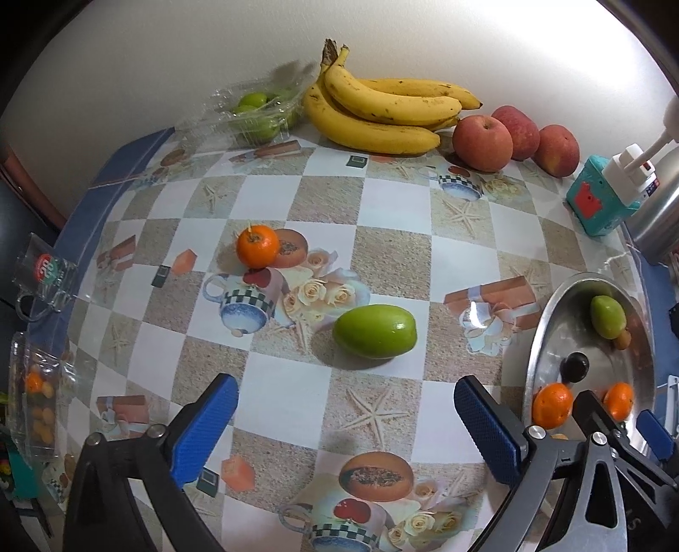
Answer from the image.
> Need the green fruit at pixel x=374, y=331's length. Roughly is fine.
Around 6cm.
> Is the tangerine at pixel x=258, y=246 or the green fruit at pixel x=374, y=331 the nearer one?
The green fruit.
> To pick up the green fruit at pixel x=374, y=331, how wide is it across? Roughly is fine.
Around 4cm.
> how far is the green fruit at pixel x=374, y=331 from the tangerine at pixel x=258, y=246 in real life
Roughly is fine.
Around 11cm.
